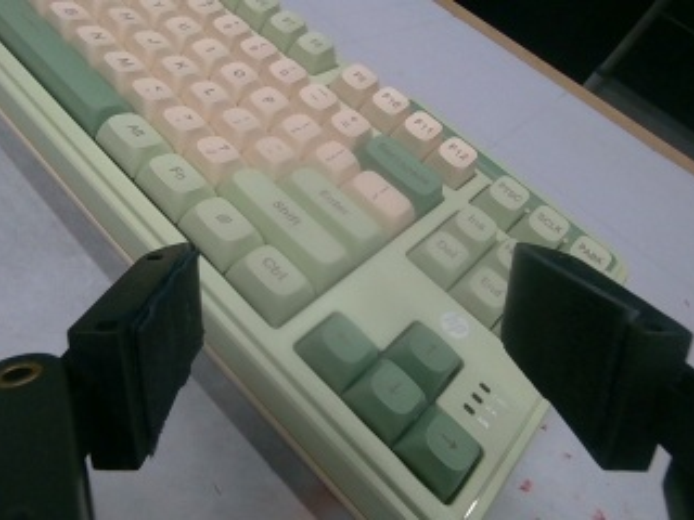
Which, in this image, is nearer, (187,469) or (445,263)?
(187,469)

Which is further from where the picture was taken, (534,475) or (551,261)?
(534,475)

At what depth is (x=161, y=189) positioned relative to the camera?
147mm

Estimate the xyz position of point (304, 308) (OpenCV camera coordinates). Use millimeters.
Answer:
(-13, 15, 143)

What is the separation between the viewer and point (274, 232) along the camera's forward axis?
0.492 feet

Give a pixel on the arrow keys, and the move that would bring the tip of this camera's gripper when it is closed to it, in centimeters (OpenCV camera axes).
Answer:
[395,384], offset (1.2, 2.8, 1.7)

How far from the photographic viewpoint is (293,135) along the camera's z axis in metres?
0.18

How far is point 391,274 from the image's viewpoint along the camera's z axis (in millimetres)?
161

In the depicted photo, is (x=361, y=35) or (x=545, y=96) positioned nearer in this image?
(x=361, y=35)

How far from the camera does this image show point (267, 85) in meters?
0.20

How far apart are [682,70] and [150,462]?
1.71m

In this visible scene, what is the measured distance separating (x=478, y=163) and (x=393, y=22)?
0.692ft

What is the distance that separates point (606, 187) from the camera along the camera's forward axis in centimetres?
31.6

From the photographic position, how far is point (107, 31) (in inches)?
7.21

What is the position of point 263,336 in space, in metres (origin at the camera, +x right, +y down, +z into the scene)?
(-0.024, 0.022, 0.133)

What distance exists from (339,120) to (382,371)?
0.11m

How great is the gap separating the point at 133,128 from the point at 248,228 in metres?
0.06

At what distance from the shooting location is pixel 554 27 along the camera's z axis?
4.951 ft
